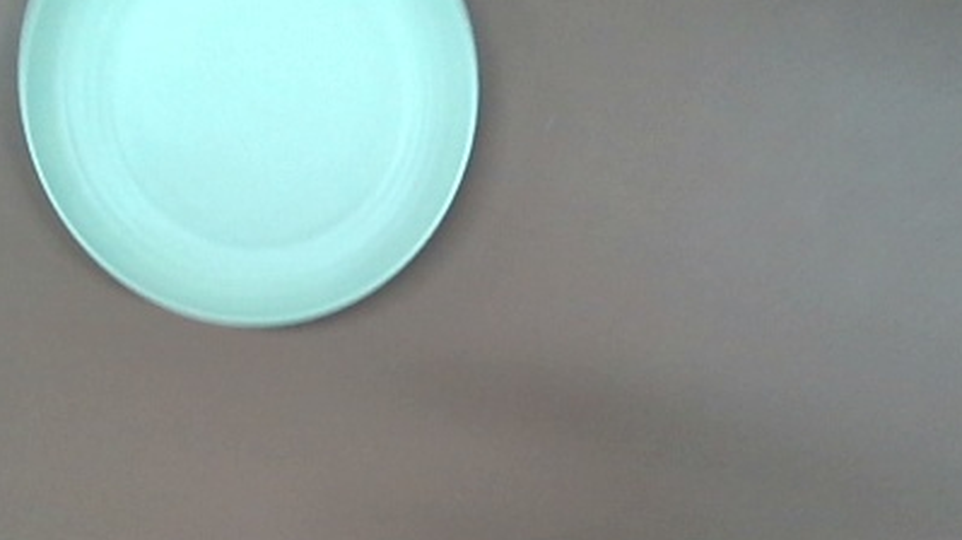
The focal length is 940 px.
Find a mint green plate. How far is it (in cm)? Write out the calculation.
Location: (249, 54)
Edge pixels: (20, 83), (476, 83)
Apparent size = 476 - 20 = 456 px
True size ≈ 22.5 cm
Distance from the camera = focal length × true size / apparent size = 940 × 22.5 / 456 = 46.4 cm
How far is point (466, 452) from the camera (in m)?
0.530
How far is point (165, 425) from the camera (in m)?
0.527
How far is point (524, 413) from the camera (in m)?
0.524
